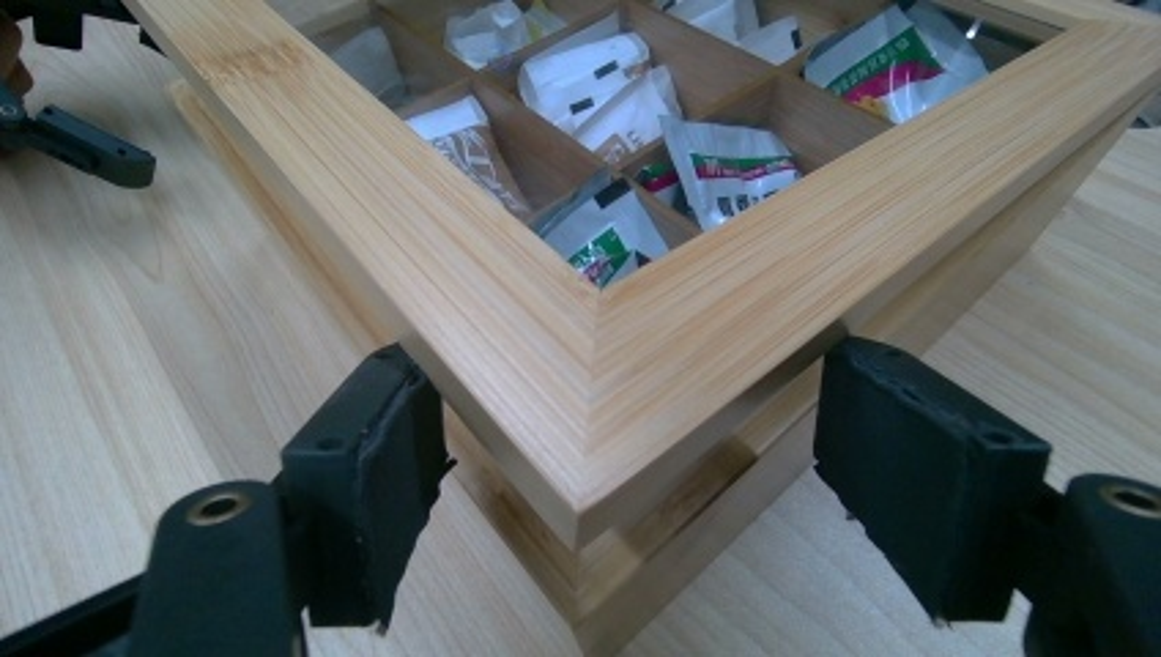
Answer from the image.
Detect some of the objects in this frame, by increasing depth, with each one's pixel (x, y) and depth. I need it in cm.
wooden compartment box: [617, 439], 8.0 cm
small condiment packet: [606, 236], 15.6 cm
small condiment packet: [661, 179], 16.4 cm
small condiment packet: [724, 171], 17.2 cm
small condiment packet: [461, 132], 18.5 cm
small condiment packet: [899, 64], 20.1 cm
small condiment packet: [565, 88], 20.3 cm
small condiment packet: [628, 121], 20.3 cm
small condiment packet: [368, 56], 22.3 cm
small condiment packet: [494, 31], 23.4 cm
small condiment packet: [776, 42], 24.6 cm

